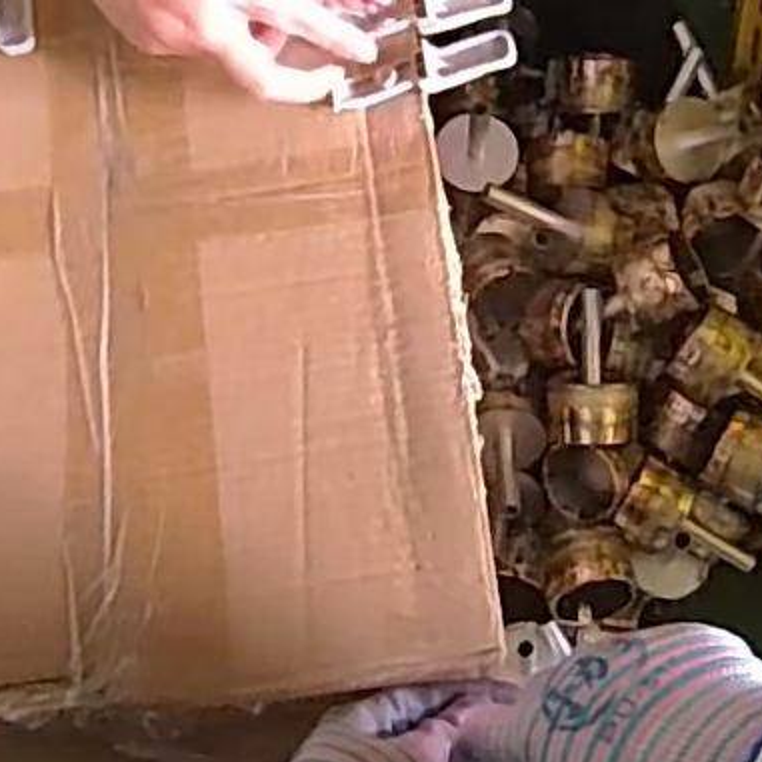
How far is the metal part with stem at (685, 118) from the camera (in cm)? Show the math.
Edge pixels: (691, 30), (663, 173)
Real span ≈ 11.4 cm
Span in the image = sqrt((691 - 663)^2 + (173 - 30)^2) = 146 px
Focal length ≈ 1120 px
Depth = focal length * real span / span in the image = 1120 * 11.4 / 146 = 87.5 cm
